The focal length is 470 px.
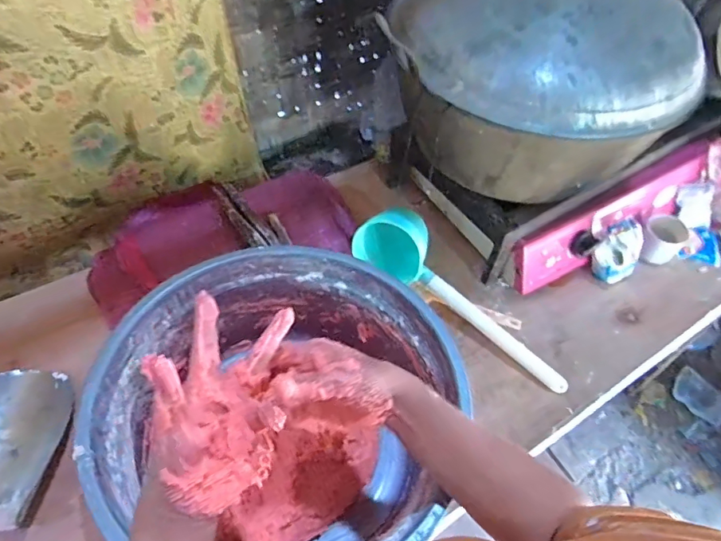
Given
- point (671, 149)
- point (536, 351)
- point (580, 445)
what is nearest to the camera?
point (536, 351)

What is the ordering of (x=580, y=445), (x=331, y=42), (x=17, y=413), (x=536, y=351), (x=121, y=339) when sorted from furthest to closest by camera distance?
1. (x=580, y=445)
2. (x=331, y=42)
3. (x=536, y=351)
4. (x=17, y=413)
5. (x=121, y=339)

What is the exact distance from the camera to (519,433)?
26.98 inches

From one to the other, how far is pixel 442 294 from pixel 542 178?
0.233 m

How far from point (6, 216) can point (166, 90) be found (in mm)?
311

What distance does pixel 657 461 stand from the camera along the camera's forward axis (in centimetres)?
158.4

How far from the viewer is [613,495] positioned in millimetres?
1496

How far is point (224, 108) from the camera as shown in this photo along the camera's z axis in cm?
90.7

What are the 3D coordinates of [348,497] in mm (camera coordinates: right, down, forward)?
(-15, 291, 579)

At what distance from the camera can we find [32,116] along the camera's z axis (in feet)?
2.219

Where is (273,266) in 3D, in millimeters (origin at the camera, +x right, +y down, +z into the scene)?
(-118, -2, 653)

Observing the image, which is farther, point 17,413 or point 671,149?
point 671,149

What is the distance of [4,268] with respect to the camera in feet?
2.738

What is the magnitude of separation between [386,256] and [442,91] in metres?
0.281

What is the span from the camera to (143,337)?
57.1 centimetres

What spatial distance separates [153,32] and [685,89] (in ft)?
2.425

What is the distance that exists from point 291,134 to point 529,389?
763 millimetres

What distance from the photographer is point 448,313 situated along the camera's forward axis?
2.607 feet

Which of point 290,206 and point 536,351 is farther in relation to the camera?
point 290,206

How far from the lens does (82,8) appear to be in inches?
25.35

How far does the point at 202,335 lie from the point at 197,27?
60.9 cm

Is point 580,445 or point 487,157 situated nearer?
point 487,157

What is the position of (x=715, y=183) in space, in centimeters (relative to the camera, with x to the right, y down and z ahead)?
(69.3, -16.5, 92.5)
